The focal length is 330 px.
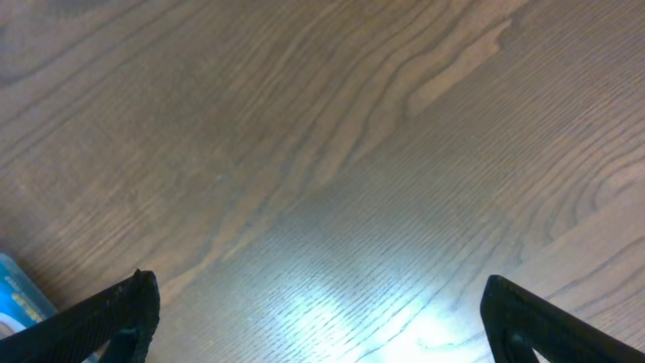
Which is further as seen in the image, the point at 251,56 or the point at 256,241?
the point at 256,241

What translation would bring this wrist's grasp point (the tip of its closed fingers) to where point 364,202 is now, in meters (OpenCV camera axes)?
(0.042, -0.014, 0.214)

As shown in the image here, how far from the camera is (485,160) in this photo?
30.4 cm

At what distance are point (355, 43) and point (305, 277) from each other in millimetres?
222

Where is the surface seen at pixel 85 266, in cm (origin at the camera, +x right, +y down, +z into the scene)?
(-22.9, 8.5, 31.6)

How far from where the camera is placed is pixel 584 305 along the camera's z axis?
1.061ft

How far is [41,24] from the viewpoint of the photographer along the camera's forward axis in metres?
0.287

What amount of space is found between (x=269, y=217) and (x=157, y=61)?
6.83 inches

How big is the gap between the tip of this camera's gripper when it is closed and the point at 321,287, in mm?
235

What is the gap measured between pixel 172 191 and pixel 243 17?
170 millimetres

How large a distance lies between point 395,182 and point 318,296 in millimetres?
134

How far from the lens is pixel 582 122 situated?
0.983ft

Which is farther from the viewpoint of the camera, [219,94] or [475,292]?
[475,292]

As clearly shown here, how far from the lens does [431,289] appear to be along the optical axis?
320mm

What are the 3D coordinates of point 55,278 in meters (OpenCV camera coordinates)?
(-0.259, 0.097, 0.318)

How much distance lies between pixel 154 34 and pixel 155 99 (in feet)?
0.185

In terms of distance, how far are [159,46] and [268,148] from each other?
13.2cm

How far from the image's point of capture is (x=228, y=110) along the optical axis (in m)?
0.297

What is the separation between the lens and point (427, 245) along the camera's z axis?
1.031 feet

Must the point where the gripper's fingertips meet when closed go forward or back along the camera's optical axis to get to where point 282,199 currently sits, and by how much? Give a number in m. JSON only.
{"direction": "forward", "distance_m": 0.213}

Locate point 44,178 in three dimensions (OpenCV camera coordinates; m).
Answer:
(-0.259, -0.001, 0.305)

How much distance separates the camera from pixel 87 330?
0.067m

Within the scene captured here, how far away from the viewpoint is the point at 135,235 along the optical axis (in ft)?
1.024

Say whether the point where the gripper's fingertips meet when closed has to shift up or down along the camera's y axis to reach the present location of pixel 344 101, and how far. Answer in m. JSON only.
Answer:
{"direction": "up", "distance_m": 0.106}
